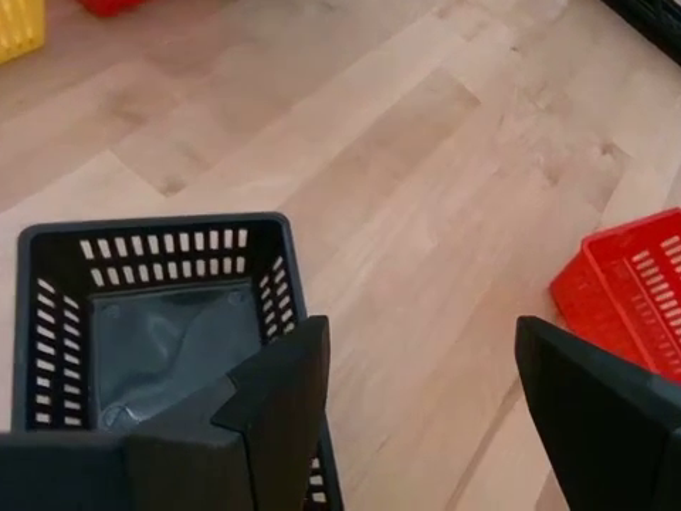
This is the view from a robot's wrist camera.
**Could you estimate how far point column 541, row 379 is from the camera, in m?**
The depth is 0.088m.

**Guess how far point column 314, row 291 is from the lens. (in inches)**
Its depth is about 10.9in.

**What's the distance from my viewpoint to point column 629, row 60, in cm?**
I'd estimate 47.6cm.

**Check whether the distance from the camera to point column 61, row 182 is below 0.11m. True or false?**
false

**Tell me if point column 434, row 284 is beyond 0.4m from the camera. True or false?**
false

